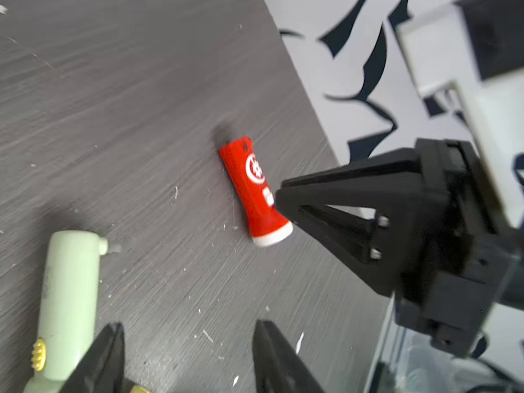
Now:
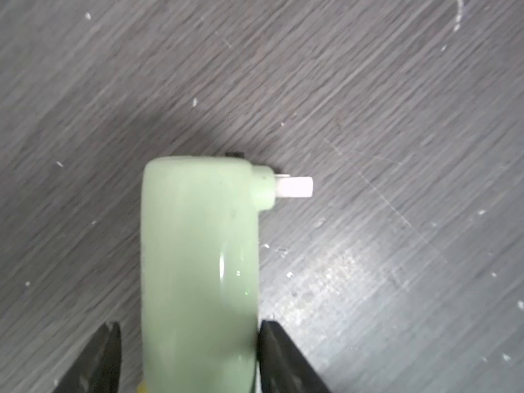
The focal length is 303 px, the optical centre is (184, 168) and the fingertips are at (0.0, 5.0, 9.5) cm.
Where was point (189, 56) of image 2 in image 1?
[77, 190]
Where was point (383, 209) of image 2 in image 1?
[150, 265]
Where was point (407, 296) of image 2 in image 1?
[158, 307]
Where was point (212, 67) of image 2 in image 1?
[86, 196]
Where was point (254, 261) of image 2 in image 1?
[96, 286]
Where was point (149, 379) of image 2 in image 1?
[48, 339]
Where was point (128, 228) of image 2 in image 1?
[32, 269]
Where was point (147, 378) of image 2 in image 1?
[46, 338]
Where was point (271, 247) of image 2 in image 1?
[103, 282]
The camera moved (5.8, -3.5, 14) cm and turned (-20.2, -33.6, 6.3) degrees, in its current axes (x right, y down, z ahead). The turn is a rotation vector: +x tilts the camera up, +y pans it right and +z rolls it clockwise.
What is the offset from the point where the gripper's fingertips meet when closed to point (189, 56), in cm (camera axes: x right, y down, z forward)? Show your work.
Same point in image 1: (77, 190)
Lens distortion: small
With the camera's turn undone = (77, 190) rotated by (20.2, 33.6, -6.3) degrees = (258, 80)
Shift in x = 258 - 189 = 69 px
Pixels from centre = 258 - 184 = 74 px
Depth = (focal length × move right - pixels from centre × move ahead) / shift = (303 × 5.8 - 74 × 14) / 69 = (1757.4 - 1036) / 69 = 721.4 / 69 = 10.5 cm
Right of the camera ≈ 0.2 cm
Down from the camera ≈ -3.6 cm
Offset = (right, down, depth) - fingertips = (0.2, -3.6, 10.5) - (0.0, 5.0, 9.5) = (0.2, -8.6, 1.0) cm
Would closing now pinch that exact spot? no
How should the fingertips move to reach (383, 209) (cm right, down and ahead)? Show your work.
Same point in image 1: (150, 265)
Lens distortion: small, but non-square pixels can throw off triangulation
Estimated depth ≈ 11.7 cm
Right of the camera = (x - centre x) × depth / focal length = (383 - 184) × 11.7 / 303 = 7.7 cm
Down from the camera = (y - centre y) × depth / focal length = (209 - 168) × 11.7 / 303 = 1.6 cm
Offset = (right, down, depth) - fingertips = (7.7, 1.6, 11.7) - (0.0, 5.0, 9.5) = (7.7, -3.4, 2.2) cm
Would closing now pinch that exact spot? no
